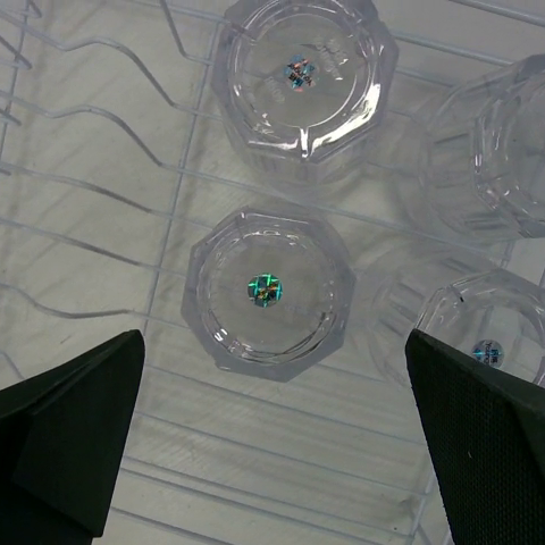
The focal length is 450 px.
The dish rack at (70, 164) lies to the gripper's left.
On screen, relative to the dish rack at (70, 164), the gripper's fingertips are lower.
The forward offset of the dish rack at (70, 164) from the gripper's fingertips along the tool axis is 0.153m.
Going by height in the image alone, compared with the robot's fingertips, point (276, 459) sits lower.
